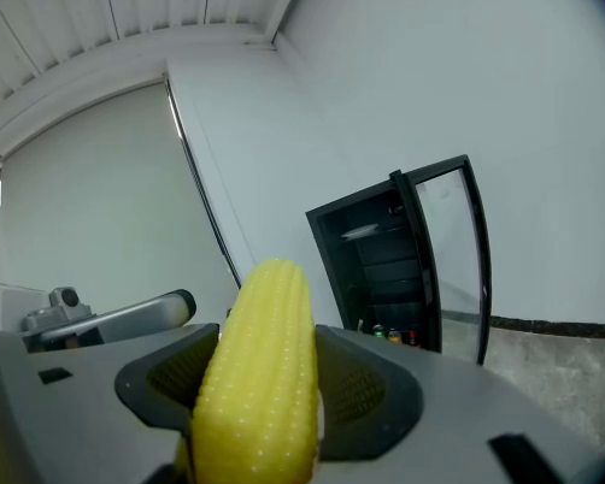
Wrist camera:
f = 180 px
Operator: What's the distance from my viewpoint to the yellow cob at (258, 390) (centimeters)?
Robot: Somewhere near 6.3 centimeters.
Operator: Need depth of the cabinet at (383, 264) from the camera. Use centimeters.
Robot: 94.4 centimeters.
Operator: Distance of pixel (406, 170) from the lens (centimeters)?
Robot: Its depth is about 105.8 centimeters.
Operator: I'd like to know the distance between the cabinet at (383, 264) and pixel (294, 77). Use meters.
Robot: Estimated: 1.683 meters.
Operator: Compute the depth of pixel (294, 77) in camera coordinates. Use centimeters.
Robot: 129.9 centimeters, roughly.
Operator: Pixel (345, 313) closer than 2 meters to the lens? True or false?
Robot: true
